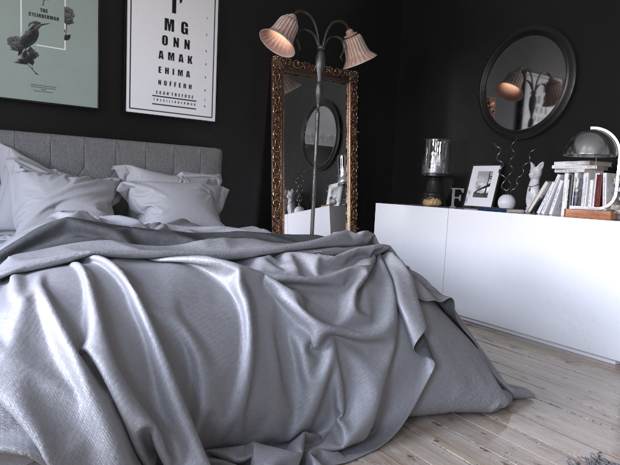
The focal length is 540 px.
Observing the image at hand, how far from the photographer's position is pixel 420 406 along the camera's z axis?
7.59ft

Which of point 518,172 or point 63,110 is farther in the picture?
point 518,172

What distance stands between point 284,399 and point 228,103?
3.39m

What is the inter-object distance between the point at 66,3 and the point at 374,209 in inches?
134

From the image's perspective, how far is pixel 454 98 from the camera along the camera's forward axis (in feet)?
16.9

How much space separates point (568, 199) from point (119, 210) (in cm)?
335

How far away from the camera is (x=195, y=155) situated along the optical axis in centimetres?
451

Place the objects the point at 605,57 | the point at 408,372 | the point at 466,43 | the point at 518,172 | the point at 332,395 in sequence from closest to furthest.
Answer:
the point at 332,395, the point at 408,372, the point at 605,57, the point at 518,172, the point at 466,43

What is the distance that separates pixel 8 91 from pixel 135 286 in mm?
2749

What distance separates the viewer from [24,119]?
3.95 metres

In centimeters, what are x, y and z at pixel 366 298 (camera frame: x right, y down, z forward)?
(24, 24, 231)

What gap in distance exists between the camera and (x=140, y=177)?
412 centimetres

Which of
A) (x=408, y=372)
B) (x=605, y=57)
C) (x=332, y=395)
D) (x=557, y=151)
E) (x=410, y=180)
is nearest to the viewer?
(x=332, y=395)

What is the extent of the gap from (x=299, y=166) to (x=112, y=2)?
2063 millimetres

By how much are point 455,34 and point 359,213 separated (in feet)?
6.46

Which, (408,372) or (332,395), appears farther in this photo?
(408,372)

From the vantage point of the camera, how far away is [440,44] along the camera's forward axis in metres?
5.28

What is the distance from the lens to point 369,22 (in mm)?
5503

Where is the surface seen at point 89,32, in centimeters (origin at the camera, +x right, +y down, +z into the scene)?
(-167, -160, 407)

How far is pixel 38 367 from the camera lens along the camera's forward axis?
1583 millimetres

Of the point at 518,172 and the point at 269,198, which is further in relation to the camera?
the point at 269,198

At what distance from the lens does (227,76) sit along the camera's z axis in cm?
475

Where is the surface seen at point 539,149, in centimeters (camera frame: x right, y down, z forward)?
(188, -76, 438)
